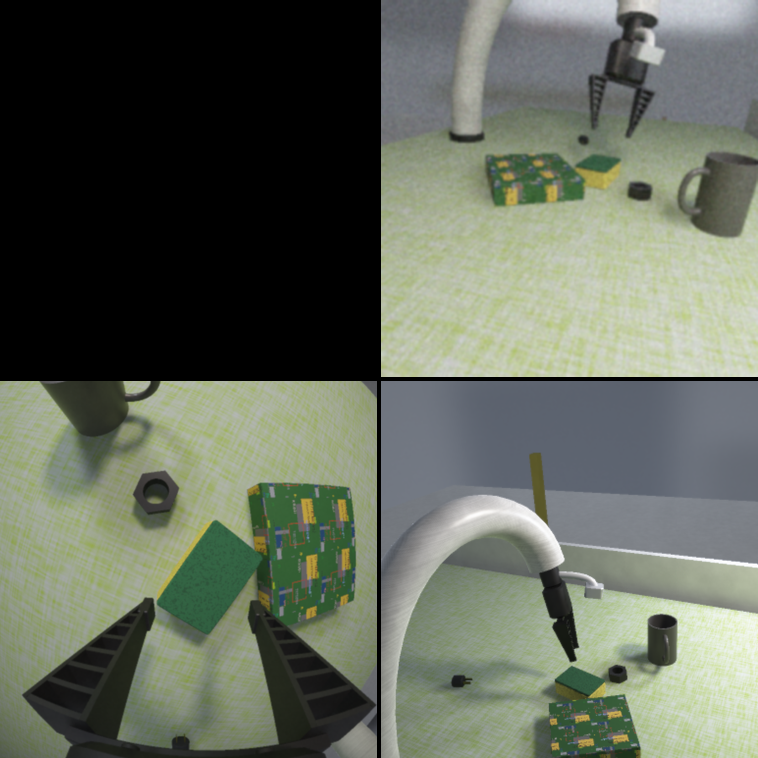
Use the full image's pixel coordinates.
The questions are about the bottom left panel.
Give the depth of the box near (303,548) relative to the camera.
19.1 cm

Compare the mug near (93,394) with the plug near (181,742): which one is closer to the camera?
the mug

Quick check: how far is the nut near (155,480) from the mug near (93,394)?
10.3 cm

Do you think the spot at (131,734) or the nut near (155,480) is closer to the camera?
the nut near (155,480)

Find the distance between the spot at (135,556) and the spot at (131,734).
28.5 cm

